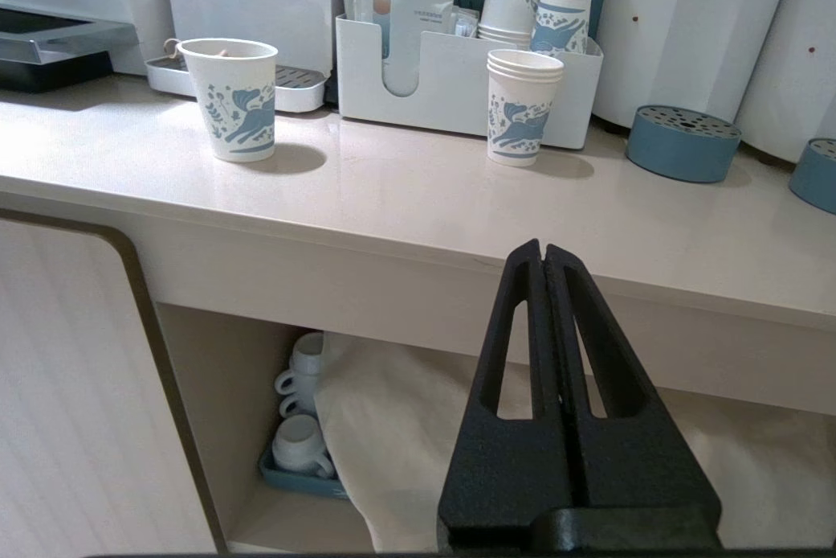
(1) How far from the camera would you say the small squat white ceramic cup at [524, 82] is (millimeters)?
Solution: approximately 489 millimeters
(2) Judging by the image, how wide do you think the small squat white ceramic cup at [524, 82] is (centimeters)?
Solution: approximately 6.1 centimeters
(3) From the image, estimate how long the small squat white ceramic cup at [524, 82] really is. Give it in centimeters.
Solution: approximately 10.9 centimeters
